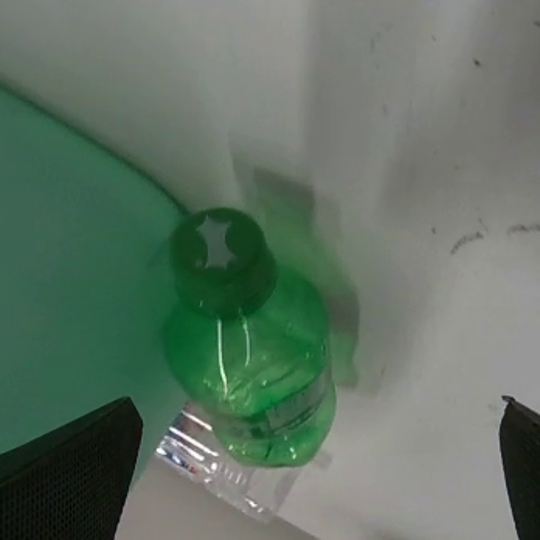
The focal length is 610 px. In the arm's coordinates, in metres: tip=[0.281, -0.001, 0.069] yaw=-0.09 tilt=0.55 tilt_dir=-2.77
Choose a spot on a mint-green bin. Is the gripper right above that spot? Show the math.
Mint-green bin: at (11, 298)
Spot straight below the gripper: (427, 227)
Error right in the image ~ -0.121 m
Error up in the image ~ -0.039 m
Image right, in the arm's axes = (cos(yaw), sin(yaw)) = (cos(-0.09), sin(-0.09)) = (0.996, -0.090)
Image up, in the arm's axes = (-sin(yaw), cos(yaw)) = (0.090, 0.996)
Move = error right * image right + error up * image up = -0.121 * (0.996, -0.090) + (-0.039) * (0.090, 0.996) = (-0.124, -0.028) m
New position = tip + move = (0.281, -0.001) + (-0.124, -0.028) = (0.157, -0.029) m
Distance to move = sqrt((-0.124)**2 + (-0.028)**2) = 0.127 m
Lined up (within 0.02 m)? 0.127 >= 0.02, so no
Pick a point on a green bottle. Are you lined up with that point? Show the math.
Green bottle: at (245, 334)
Spot straight below the gripper: (427, 227)
Error right in the image ~ -0.042 m
Error up in the image ~ -0.039 m
Image right, in the arm's axes = (cos(yaw), sin(yaw)) = (cos(-0.09), sin(-0.09)) = (0.996, -0.090)
Image up, in the arm's axes = (-sin(yaw), cos(yaw)) = (0.090, 0.996)
Move = error right * image right + error up * image up = -0.042 * (0.996, -0.090) + (-0.039) * (0.090, 0.996) = (-0.045, -0.035) m
New position = tip + move = (0.281, -0.001) + (-0.045, -0.035) = (0.236, -0.036) m
Distance to move = sqrt((-0.045)**2 + (-0.035)**2) = 0.057 m
Lined up (within 0.02 m)? 0.057 >= 0.02, so no
